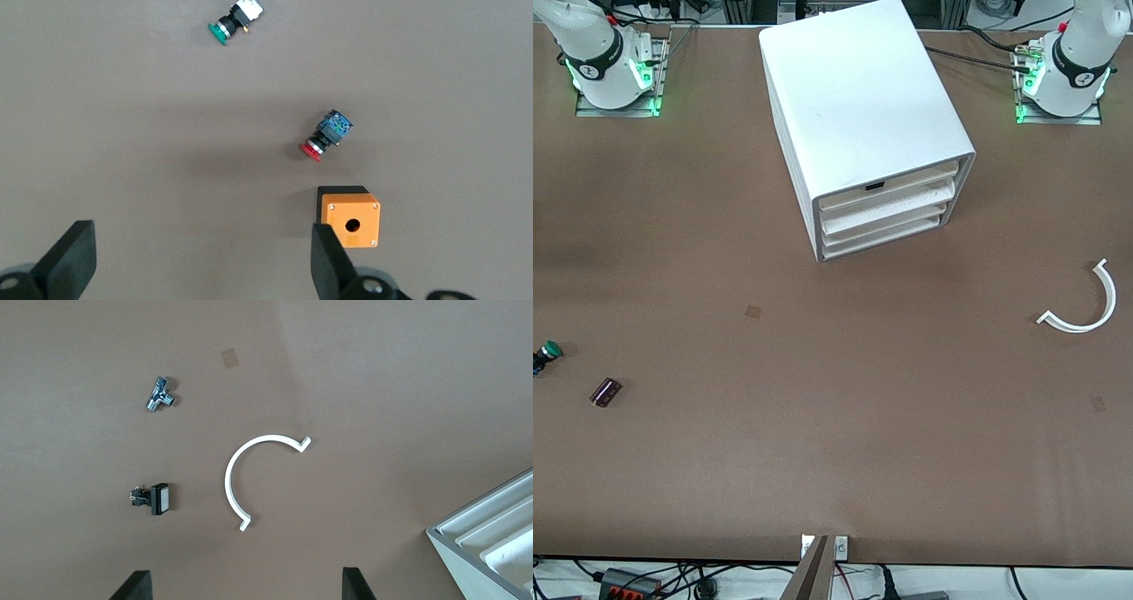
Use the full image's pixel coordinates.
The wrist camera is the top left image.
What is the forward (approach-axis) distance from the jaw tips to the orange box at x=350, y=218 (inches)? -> 13.9
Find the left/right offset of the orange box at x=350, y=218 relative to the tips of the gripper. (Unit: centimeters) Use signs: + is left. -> -18.9
